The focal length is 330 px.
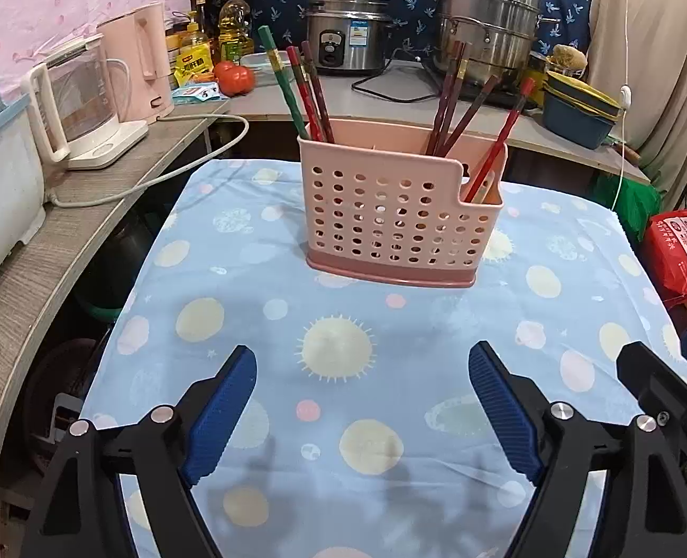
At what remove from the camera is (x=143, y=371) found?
0.860 ft

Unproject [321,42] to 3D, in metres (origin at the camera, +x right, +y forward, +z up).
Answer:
(-0.067, 0.703, 0.632)

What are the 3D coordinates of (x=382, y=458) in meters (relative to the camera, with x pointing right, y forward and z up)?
(0.028, 0.223, -0.140)

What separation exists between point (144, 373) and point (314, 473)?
182mm

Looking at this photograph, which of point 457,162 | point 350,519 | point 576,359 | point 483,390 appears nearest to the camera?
point 483,390

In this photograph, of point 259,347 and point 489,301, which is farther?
point 489,301

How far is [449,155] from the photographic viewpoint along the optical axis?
0.29 metres

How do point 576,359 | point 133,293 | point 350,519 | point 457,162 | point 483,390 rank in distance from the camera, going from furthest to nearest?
1. point 133,293
2. point 576,359
3. point 457,162
4. point 350,519
5. point 483,390

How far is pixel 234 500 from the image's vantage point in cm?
19.5

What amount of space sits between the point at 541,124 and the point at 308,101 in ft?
2.37

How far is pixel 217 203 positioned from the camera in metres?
0.43

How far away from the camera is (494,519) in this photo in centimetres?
17.9

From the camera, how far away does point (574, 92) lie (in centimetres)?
52.1

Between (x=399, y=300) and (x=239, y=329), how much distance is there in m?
0.16

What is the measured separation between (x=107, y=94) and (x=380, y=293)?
55.4 centimetres

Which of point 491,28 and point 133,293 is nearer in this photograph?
point 133,293

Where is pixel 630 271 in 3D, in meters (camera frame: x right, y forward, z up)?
(0.435, 0.352, 0.003)

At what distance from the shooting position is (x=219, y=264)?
356mm

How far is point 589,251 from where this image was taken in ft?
1.24

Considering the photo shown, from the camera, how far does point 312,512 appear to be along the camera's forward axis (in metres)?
0.19

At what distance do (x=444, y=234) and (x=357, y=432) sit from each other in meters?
0.19

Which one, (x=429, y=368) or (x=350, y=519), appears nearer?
(x=350, y=519)

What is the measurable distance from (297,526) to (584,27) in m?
1.40
